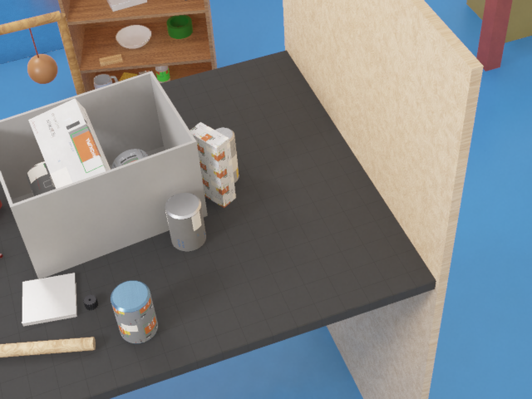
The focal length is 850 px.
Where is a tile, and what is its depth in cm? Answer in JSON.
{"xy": [49, 299], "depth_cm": 171.9}
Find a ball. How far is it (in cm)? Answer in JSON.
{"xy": [42, 69], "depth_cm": 188.5}
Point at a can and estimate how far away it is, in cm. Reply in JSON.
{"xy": [185, 221], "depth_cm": 172.7}
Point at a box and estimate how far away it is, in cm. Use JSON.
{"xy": [215, 165], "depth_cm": 179.4}
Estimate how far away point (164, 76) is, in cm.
358.4
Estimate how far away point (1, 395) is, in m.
1.582
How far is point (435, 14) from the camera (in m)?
1.423
